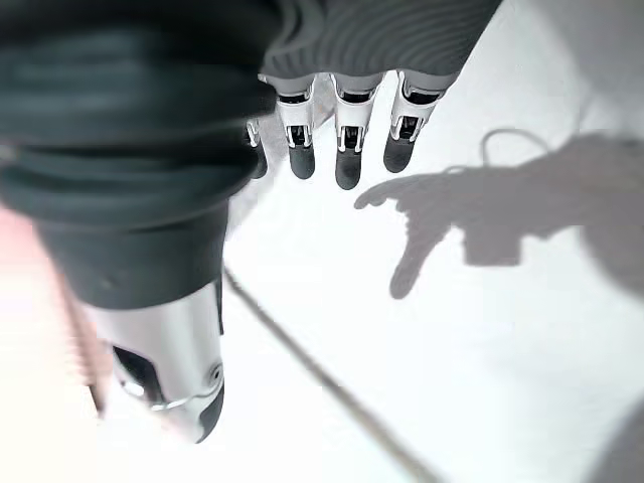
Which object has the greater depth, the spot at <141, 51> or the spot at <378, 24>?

spot at <378, 24>

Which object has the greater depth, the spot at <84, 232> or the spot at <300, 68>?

spot at <300, 68>

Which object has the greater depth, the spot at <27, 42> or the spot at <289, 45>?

spot at <289, 45>

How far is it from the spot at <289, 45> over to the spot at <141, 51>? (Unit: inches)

1.5

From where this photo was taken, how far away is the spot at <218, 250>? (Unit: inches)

2.6

